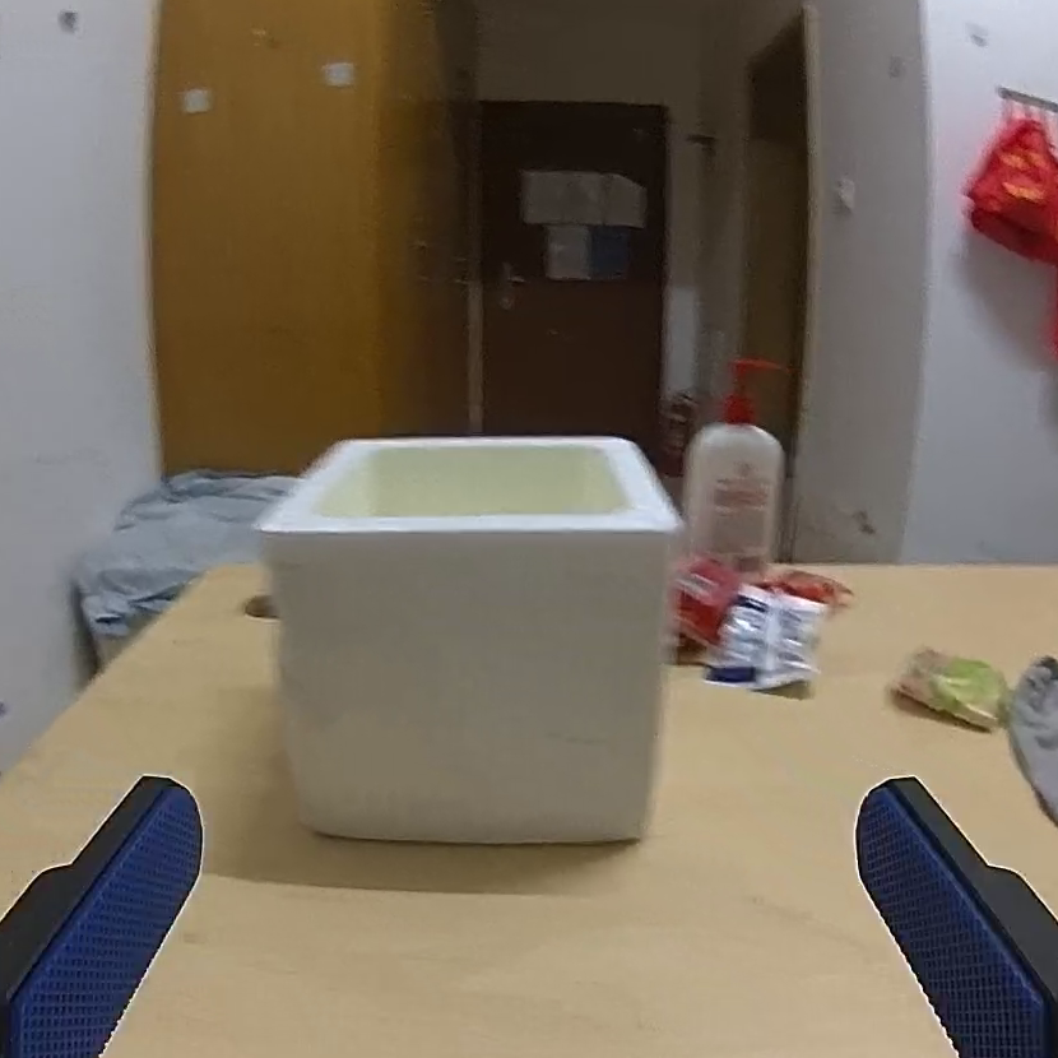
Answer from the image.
Of the two sideways gaps around the green snack packet at [951, 688], is the gap to the left border the larger one? yes
Which image direction, left or right, takes a centred tool away from the lotion pump bottle at [732, 483]? left
From the camera's own point of view, is the lotion pump bottle at [732, 483] toward its right or left? right
In a top-to-bottom list of what's in the photo, would the lotion pump bottle at [732, 483] be placed ahead of the green snack packet at [951, 688]? yes
